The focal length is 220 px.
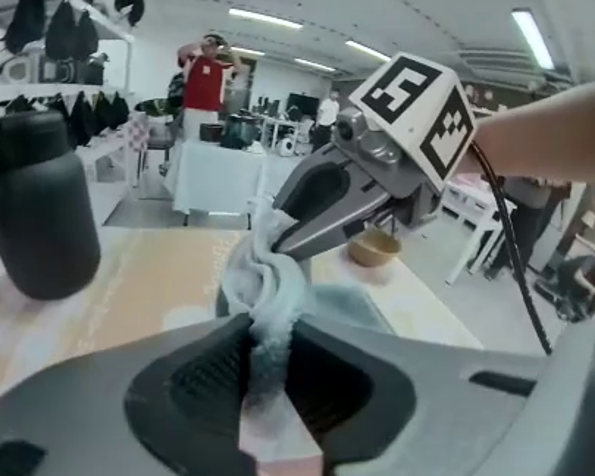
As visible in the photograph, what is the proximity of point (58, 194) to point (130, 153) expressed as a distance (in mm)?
2133

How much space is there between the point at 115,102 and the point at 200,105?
38.44 inches

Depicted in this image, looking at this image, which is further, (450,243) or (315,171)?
(450,243)

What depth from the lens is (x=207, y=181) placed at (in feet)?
4.814

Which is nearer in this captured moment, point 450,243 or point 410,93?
point 410,93

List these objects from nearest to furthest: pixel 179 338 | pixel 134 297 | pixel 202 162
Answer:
pixel 179 338, pixel 134 297, pixel 202 162

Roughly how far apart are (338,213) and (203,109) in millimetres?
2321

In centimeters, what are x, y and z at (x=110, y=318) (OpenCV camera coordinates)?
(-20.8, 10.1, 19.9)

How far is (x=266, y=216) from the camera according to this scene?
0.630 feet

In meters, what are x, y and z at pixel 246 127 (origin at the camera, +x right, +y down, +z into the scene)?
(-0.394, -0.885, 1.596)

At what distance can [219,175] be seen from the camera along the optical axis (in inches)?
58.02

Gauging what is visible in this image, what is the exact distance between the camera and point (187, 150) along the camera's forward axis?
4.315ft

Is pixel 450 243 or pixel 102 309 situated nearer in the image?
pixel 102 309

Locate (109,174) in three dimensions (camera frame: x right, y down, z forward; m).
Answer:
(-1.985, -0.635, 1.783)

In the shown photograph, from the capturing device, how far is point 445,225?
319.4 cm

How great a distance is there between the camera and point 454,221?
348.8 centimetres

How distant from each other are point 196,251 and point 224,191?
1312mm

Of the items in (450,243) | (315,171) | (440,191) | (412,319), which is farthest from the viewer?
(450,243)

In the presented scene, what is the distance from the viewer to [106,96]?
0.893 metres

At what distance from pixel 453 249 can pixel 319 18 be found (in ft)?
13.983

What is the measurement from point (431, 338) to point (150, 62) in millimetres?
5850

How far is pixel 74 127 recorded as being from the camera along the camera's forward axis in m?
0.632

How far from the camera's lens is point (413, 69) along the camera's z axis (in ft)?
0.426
